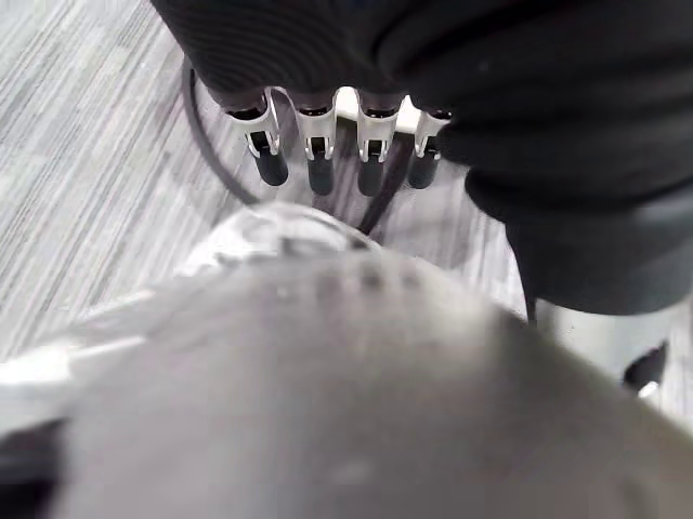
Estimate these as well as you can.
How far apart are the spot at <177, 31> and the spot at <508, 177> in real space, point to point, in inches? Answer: ~3.5 in
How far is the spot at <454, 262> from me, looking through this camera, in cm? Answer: The spot at <454, 262> sits about 65.6 cm away.
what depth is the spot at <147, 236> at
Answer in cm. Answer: Approximately 55.6 cm.
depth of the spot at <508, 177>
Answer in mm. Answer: Approximately 93 mm.
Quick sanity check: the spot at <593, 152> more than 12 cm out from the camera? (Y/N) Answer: N
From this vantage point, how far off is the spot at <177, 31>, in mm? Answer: The camera is 72 mm from the spot at <177, 31>.
